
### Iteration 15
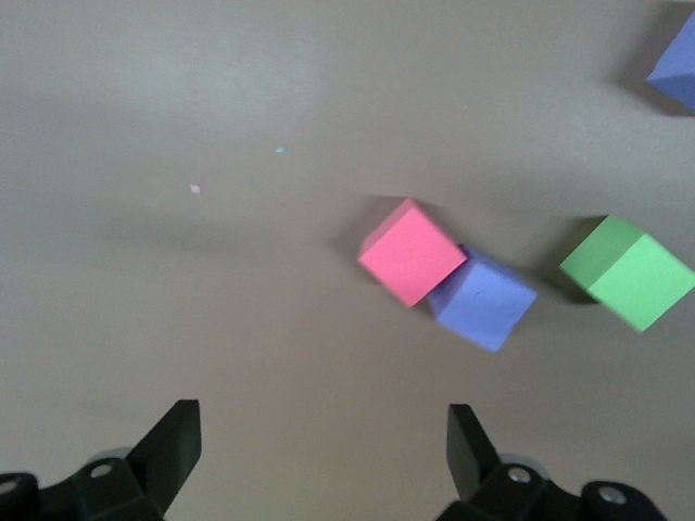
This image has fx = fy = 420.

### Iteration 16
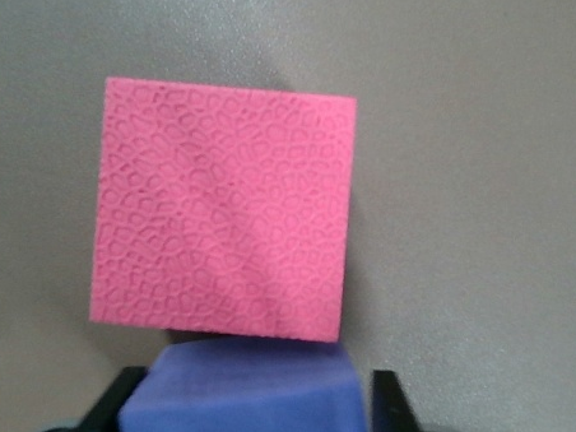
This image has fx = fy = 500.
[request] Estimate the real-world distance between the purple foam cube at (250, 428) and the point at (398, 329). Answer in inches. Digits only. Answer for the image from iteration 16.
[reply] 3.2
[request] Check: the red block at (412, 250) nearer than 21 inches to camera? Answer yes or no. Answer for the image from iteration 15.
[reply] yes
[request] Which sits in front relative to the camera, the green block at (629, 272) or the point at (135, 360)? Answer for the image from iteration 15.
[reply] green block at (629, 272)
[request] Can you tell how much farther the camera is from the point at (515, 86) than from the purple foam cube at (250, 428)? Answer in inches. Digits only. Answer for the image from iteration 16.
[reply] 2.5
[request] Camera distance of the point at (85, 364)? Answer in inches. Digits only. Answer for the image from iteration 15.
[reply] 18.1
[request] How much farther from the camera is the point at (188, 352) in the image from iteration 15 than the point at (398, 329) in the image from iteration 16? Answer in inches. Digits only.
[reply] 10.5
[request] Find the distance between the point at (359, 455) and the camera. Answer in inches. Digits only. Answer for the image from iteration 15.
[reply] 18.4
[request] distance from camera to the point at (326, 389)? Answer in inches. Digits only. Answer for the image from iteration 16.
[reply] 4.5
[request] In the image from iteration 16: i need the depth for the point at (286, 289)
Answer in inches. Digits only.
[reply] 4.5
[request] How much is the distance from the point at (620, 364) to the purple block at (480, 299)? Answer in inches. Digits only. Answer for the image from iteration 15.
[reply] 7.7
